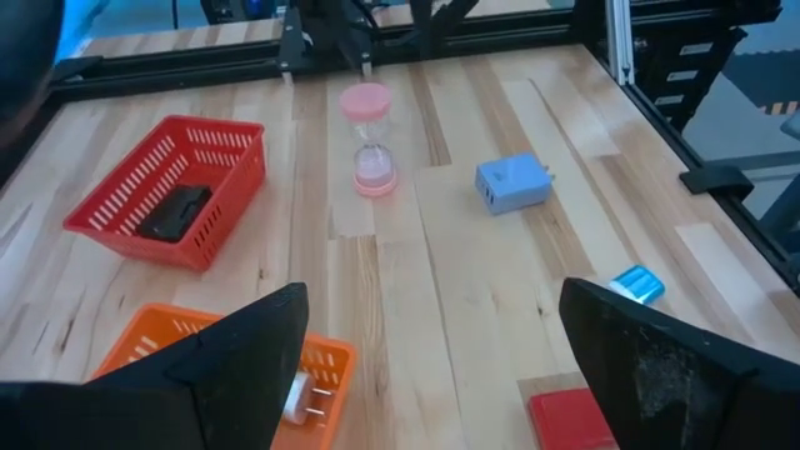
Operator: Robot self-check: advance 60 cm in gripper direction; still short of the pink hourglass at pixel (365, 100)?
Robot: no
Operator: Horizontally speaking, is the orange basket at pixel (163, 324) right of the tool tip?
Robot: no
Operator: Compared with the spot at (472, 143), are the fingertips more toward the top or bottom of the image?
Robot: bottom
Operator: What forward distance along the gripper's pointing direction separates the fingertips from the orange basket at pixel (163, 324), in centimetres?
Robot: 14.1 cm
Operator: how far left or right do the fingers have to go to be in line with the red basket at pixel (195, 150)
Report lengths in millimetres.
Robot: left by 234 mm
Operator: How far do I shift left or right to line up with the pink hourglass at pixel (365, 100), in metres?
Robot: left by 0.042 m
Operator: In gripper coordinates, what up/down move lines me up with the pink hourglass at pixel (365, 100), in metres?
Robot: up by 0.041 m
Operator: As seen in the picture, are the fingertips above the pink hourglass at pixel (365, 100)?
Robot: no
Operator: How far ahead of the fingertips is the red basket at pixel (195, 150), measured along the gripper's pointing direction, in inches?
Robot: 13.3 in
